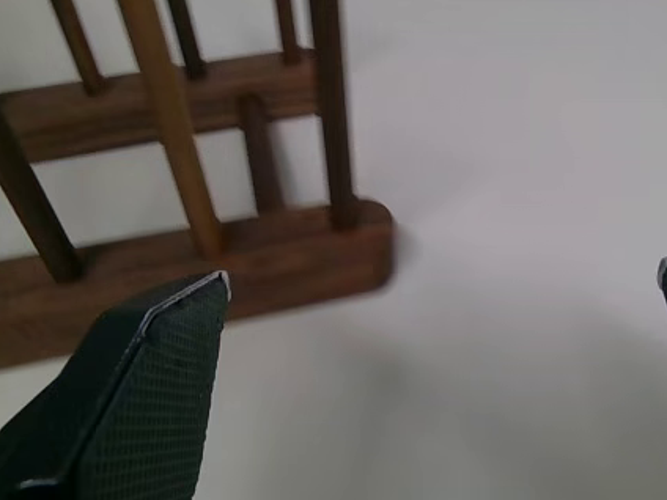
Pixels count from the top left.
What is the depth value of the rack near 132,279? Answer: 17.6 centimeters
Compared to the surface at 390,286, how much farther from the lens is the surface at 254,58? Answer: 8.8 centimeters
Which one's nearer, the surface at 372,275 or the surface at 384,442? Answer: The surface at 384,442
How far from the camera would you say the surface at 131,346 is? Answer: 7.2 centimeters
Can you tell how far the surface at 186,392 is from the camera? Answer: 8.5 centimeters
Give me the depth of the surface at 529,387. Answer: 14.8 centimeters
